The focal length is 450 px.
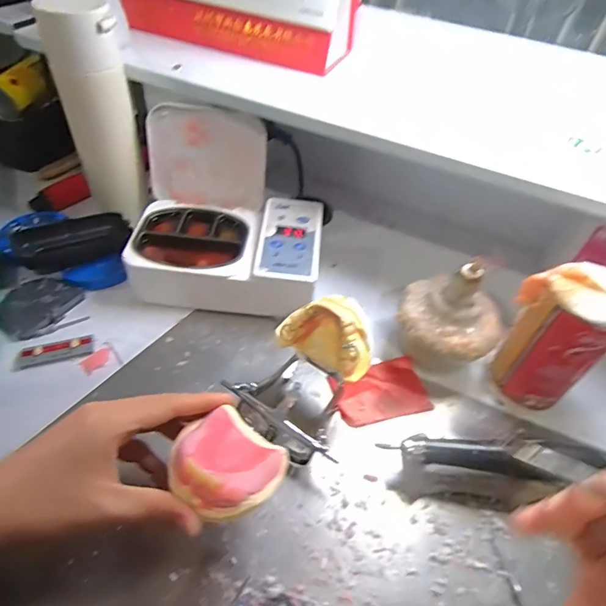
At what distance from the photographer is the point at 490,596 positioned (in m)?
0.304

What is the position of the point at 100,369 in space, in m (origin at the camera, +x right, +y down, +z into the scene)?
(-0.180, 0.060, 0.398)

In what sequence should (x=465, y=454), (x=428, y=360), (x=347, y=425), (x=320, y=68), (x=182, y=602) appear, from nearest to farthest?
(x=182, y=602)
(x=465, y=454)
(x=347, y=425)
(x=428, y=360)
(x=320, y=68)

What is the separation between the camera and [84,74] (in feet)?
1.350

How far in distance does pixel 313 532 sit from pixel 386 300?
0.258 metres

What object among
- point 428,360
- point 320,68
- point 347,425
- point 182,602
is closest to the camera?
point 182,602

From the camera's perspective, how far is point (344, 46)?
50.0 cm

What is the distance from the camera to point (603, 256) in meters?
0.466

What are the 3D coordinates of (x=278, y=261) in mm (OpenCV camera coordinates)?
(-23, -40, 430)

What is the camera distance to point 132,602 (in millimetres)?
287

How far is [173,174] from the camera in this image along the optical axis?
49.5cm

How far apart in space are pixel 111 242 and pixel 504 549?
1.545ft

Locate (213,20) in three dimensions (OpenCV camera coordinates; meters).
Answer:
(-0.097, -0.307, 0.485)

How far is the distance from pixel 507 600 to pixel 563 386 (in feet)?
0.556

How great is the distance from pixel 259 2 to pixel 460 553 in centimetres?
52.9

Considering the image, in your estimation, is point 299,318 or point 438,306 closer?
point 299,318

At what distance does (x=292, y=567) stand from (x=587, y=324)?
269 mm

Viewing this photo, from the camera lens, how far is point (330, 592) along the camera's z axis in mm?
298

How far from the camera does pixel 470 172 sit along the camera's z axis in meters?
0.405

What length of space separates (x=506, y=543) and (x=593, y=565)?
117 millimetres

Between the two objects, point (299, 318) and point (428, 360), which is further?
point (428, 360)

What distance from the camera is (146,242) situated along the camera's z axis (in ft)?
1.480

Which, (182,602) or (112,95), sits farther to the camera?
(112,95)
